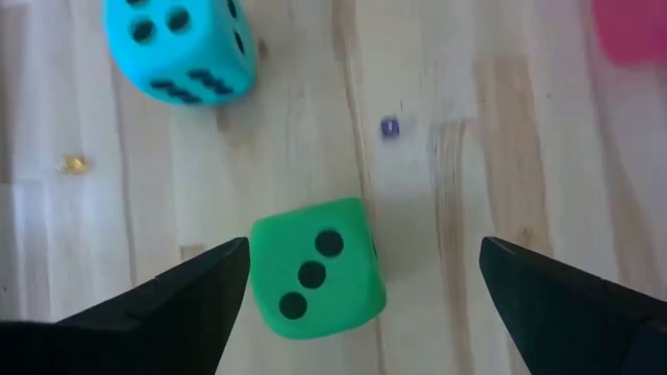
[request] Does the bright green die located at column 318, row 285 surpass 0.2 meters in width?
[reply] no
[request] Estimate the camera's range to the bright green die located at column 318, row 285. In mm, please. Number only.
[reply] 198
